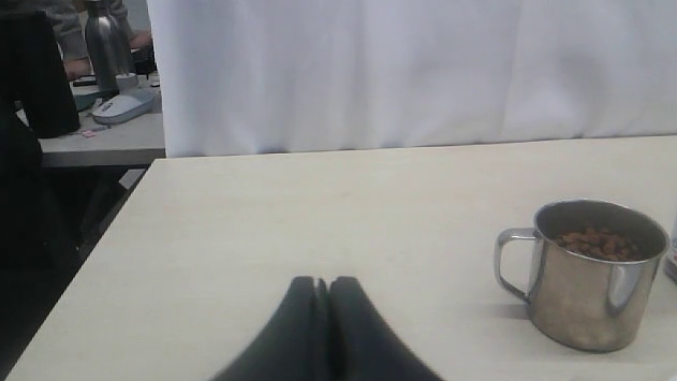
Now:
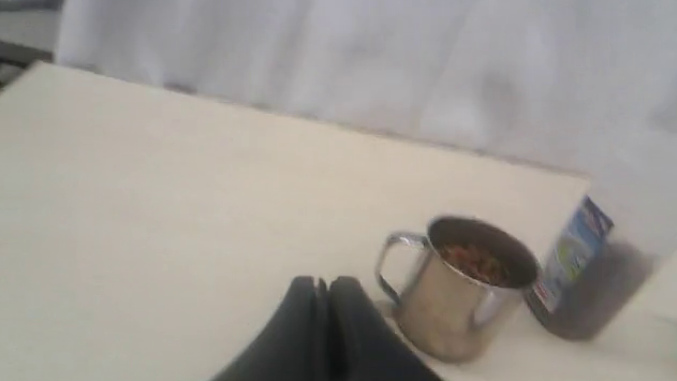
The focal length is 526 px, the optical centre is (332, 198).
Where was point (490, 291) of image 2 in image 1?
[620, 270]
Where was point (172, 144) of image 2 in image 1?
[276, 201]
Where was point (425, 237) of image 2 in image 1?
[534, 229]
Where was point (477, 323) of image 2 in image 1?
[616, 305]
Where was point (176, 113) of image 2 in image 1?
[274, 173]
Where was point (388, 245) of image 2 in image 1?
[500, 246]
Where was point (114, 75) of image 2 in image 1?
[215, 154]
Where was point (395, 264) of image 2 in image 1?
[514, 264]
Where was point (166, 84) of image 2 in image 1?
[261, 151]
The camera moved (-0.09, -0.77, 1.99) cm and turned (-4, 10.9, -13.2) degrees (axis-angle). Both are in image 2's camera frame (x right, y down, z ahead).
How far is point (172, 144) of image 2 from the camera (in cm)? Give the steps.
In image 1: (276, 201)
Lens distortion: small
Corrected for the turn = (276, 201) rotated by (4, -10.9, 13.2) degrees = (177, 139)
Disparity in x = 177 - 172 = 5 px, too small to triangulate
Depth by eye: about 53.6 cm
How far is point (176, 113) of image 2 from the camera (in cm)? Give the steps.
In image 1: (274, 173)
Lens distortion: small
Corrected for the turn = (274, 173) rotated by (4, -10.9, 13.2) degrees = (181, 109)
Disparity in x = 181 - 176 = 5 px, too small to triangulate
Depth by eye: about 59.3 cm
